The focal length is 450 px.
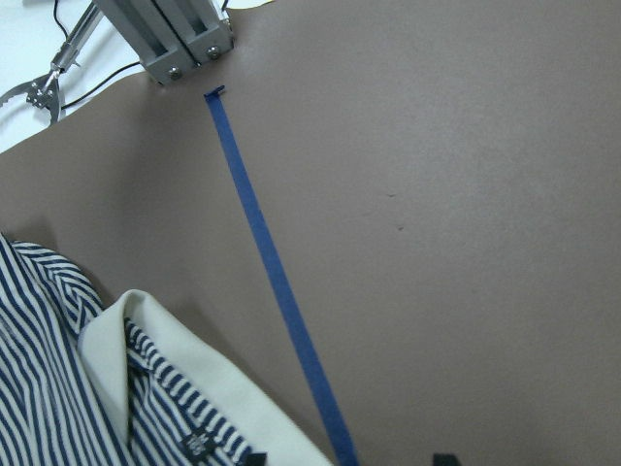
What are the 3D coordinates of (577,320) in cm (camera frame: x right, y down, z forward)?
(12.1, 4.1, 20.4)

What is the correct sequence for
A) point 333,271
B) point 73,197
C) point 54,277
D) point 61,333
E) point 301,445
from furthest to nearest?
point 73,197, point 54,277, point 61,333, point 333,271, point 301,445

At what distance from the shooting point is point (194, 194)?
11.65 inches

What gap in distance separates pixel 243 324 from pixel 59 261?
0.467 ft

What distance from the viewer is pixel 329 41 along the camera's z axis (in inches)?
12.42

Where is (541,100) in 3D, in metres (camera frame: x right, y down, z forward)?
(0.130, -0.074, 0.253)

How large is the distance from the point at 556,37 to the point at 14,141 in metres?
0.576

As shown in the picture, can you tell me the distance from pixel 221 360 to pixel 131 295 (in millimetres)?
66

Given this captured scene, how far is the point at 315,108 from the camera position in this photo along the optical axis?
0.970ft

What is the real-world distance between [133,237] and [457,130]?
21.5 cm

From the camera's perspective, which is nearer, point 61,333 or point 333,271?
point 333,271

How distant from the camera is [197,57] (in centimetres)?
32.8

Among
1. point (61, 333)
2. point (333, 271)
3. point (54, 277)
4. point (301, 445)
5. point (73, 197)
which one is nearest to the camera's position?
point (301, 445)

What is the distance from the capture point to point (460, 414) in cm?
20.3

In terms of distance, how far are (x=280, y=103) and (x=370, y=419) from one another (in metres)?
0.205

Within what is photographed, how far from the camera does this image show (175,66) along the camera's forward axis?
0.326 meters

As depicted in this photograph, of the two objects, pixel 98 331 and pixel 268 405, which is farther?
pixel 98 331

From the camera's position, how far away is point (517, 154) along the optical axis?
24.4 cm

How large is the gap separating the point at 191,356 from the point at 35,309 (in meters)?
0.113

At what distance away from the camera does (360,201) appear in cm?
26.0

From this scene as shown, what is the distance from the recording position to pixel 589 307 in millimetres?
205

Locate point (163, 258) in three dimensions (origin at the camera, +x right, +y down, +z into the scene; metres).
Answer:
(-0.093, 0.017, 0.283)

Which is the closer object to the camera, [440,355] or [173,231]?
[440,355]
